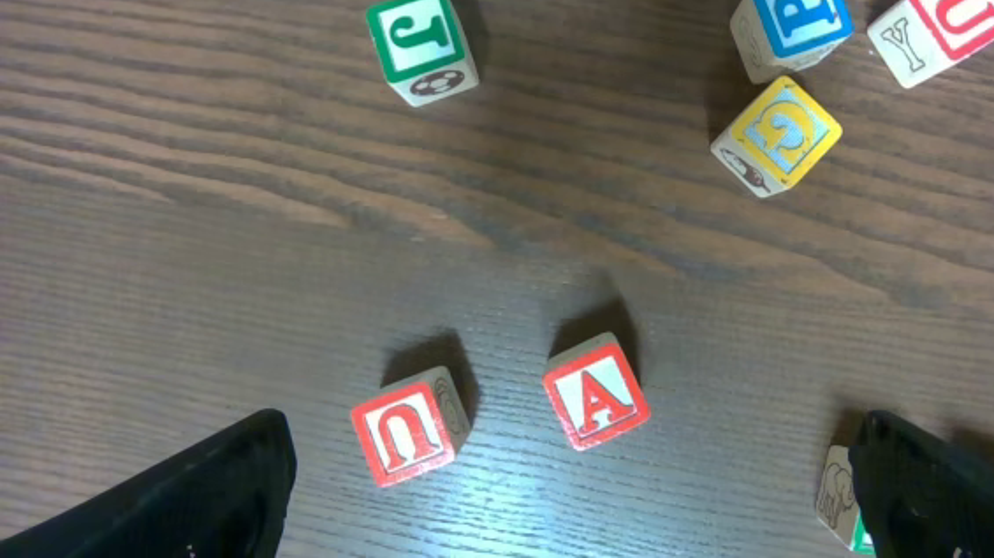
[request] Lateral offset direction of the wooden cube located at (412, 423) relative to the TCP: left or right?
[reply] left
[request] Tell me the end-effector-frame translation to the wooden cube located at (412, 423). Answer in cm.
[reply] It's 5.3 cm left, 7.3 cm down and 8.1 cm forward.
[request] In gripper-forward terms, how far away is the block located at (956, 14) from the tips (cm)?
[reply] The block located at (956, 14): 14.6 cm.
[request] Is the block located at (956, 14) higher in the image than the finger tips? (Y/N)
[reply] Y.
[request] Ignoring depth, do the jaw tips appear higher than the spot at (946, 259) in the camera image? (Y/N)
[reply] N.
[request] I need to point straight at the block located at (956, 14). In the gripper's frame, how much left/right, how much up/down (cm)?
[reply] The sideways and vertical offset from the gripper's axis to the block located at (956, 14) is 13.9 cm right and 5.6 cm up.
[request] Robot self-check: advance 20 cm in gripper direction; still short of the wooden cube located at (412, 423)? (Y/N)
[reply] N
